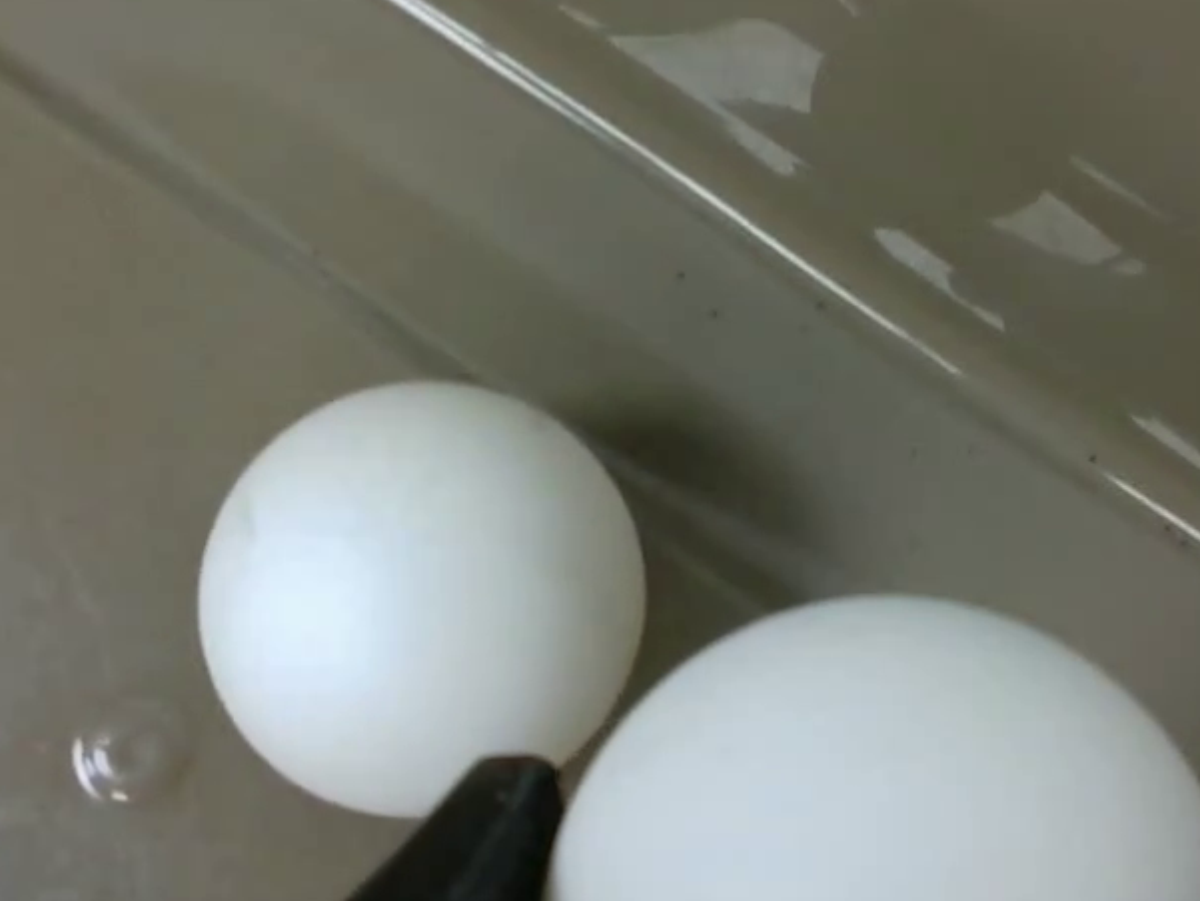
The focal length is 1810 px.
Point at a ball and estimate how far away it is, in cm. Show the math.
Pixel: (422, 592)
Endpoints: (210, 672), (628, 511)
Size in the image = √((628 - 210)² + (672 - 511)²) = 448 px
Actual size ≈ 3.9 cm
Depth = focal length · actual size / size in the image = 1810 · 3.9 / 448 = 15.8 cm
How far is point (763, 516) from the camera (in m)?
0.190
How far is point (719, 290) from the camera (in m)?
0.194
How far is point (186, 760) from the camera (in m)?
0.182
